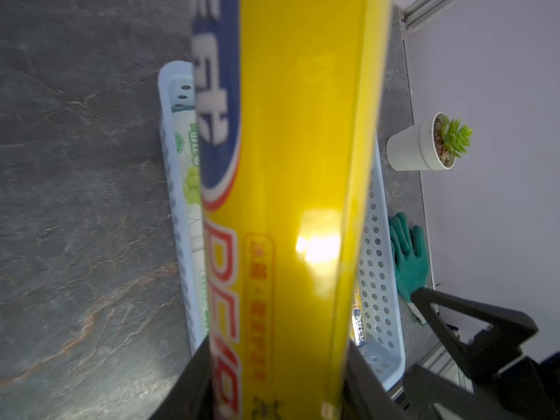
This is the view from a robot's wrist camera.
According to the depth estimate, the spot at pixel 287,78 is 43 millimeters from the camera.
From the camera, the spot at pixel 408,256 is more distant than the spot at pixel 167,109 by 285 millimeters.
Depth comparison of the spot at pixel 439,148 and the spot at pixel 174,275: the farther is the spot at pixel 439,148.
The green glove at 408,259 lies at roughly 452 millimeters from the camera.
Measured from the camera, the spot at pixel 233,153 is 47 millimeters away.
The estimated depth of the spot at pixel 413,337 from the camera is 491 millimeters.
